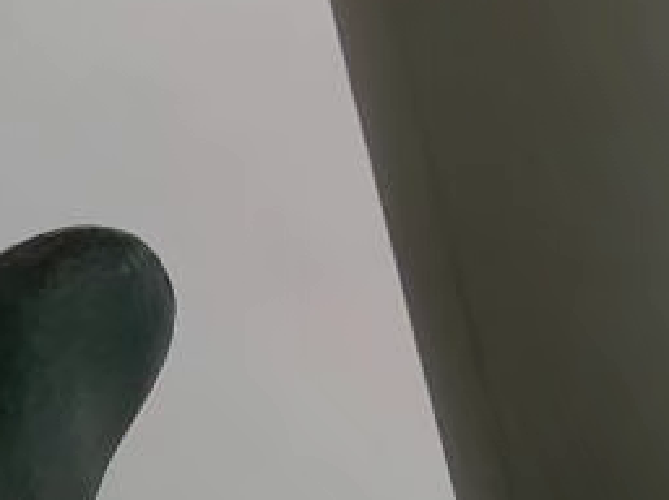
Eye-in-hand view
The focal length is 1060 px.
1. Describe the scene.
A plain, pale grey surface fills much of the view. A dark, rounded shape with a greenish tint comes in at the lower left, and a large brownish-grey area with a straight, slanted edge covers the right side. The image is soft and low in detail.
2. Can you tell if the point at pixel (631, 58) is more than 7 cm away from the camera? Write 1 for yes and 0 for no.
0
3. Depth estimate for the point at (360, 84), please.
6.9 cm.
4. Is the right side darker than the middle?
Yes, the right side is darker than the middle.
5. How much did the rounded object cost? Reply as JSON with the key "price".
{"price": "can't tell from the photo"}
